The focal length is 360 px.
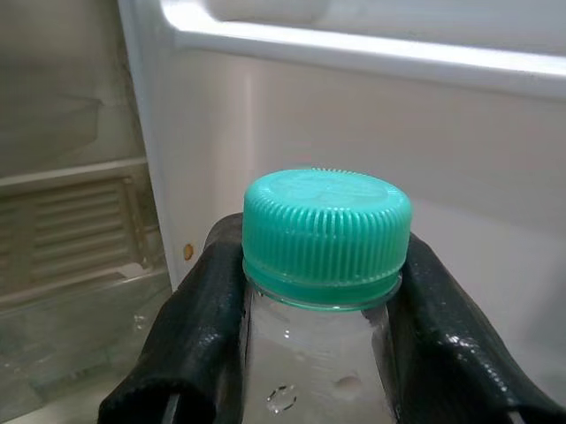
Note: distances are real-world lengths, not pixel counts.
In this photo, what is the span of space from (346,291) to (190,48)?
0.17 meters

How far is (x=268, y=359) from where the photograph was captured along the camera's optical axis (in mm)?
71

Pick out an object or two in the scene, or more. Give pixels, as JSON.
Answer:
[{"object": "clear bottle", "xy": [313, 372]}]

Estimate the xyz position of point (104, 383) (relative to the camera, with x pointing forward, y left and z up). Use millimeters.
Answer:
(595, 298, -297)

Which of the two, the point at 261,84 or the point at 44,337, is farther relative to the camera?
the point at 44,337

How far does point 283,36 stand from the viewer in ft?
0.52

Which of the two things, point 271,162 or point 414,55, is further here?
point 271,162

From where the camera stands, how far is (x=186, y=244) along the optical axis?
26.2 centimetres

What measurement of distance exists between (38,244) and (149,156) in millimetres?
422

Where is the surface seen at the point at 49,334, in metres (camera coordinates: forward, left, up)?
(0.497, 0.327, -0.179)

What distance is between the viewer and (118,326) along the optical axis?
1.797ft

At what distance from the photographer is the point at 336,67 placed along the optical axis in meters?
0.15

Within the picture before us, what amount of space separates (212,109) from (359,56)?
0.11m

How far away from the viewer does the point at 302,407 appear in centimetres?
7.5

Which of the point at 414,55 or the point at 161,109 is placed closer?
the point at 414,55

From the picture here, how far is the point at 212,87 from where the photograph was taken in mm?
216

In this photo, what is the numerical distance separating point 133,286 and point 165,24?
0.42 metres

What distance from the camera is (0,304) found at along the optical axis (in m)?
0.44
